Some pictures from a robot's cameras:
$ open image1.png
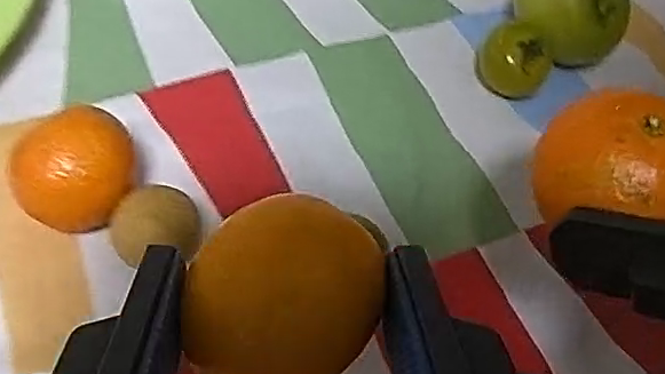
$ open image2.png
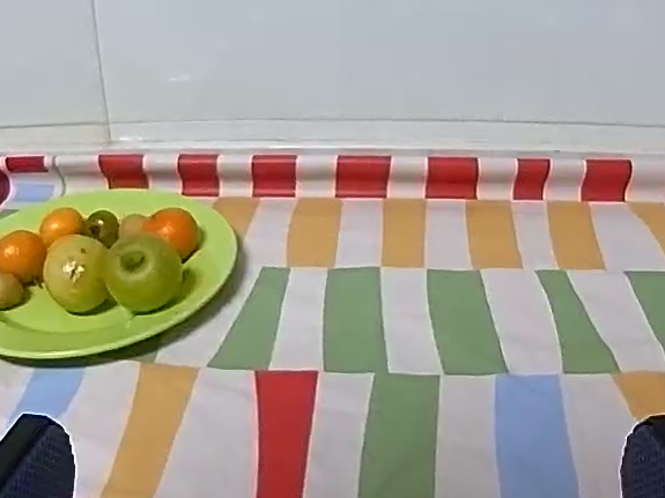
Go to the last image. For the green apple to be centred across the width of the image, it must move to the right.
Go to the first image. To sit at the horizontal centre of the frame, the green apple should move left.
